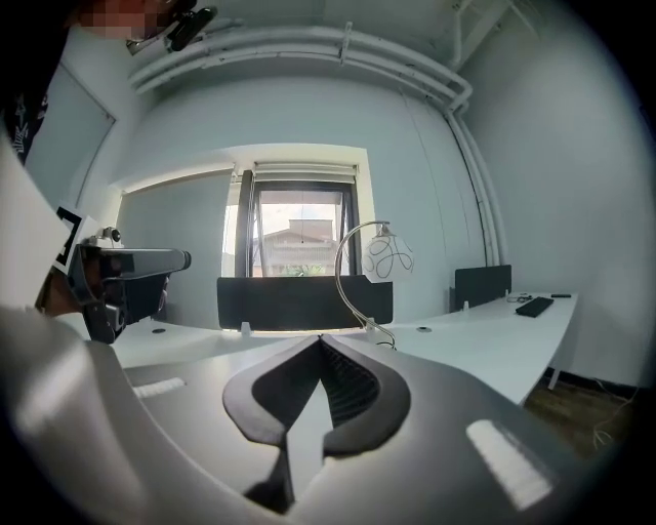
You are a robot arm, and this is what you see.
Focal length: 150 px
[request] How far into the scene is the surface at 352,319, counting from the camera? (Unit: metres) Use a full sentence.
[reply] Measured from the camera, the surface at 352,319 is 0.647m away.
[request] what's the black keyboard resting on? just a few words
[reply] on the white desk
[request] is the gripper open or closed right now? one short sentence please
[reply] the gripper is open.
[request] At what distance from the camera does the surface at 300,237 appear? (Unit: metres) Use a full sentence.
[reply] Seen from the camera, the surface at 300,237 lies at a depth of 1.043m.
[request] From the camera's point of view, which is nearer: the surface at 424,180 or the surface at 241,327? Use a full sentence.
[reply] In the depth comparison of the surface at 424,180 and the surface at 241,327, the closer one is the surface at 241,327.
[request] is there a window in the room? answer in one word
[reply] yes
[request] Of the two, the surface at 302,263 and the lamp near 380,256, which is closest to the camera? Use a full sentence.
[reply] In this photo, of the surface at 302,263 and the lamp near 380,256, the one closer to the camera is the lamp near 380,256.
